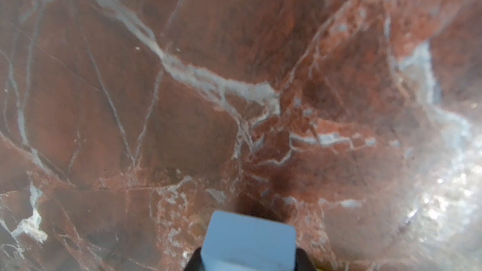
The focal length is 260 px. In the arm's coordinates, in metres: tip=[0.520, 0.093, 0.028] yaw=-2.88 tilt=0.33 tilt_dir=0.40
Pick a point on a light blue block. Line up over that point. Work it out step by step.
Light blue block: pixel (250, 238)
Going straight down, the gripper lands at: (249, 258)
Error right in the picture ≈ 0.001 m
Error up in the picture ≈ 0.017 m
Picture right, in the arm's axes = (cos(yaw), sin(yaw)) = (cos(-2.88), sin(-2.88)) = (-0.966, -0.259)
Picture up, in the arm's axes = (-sin(yaw), cos(yaw)) = (0.259, -0.966)
Move = error right × picture right + error up × picture up = 0.001 × (-0.966, -0.259) + 0.017 × (0.259, -0.966) = (0.003, -0.017) m
New position = tip + move = (0.520, 0.093) + (0.003, -0.017) = (0.523, 0.076) m
Length of the move = √(0.003² + (-0.017)²) = 0.017 m
Lined up to begin with (within 0.02 m)? 0.017 < 0.02, so yes
